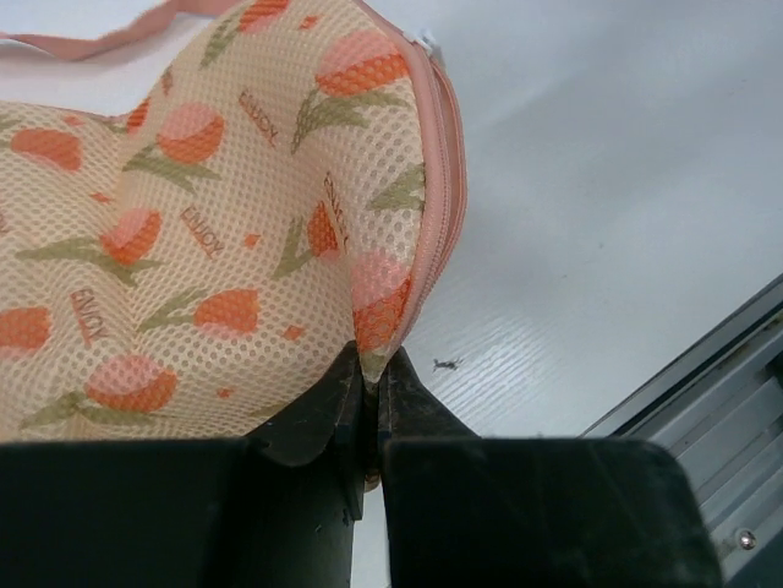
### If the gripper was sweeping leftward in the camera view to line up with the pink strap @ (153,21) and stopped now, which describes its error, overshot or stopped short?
stopped short

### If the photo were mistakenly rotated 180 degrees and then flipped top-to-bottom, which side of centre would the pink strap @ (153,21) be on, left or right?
right

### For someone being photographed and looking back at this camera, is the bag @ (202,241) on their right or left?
right

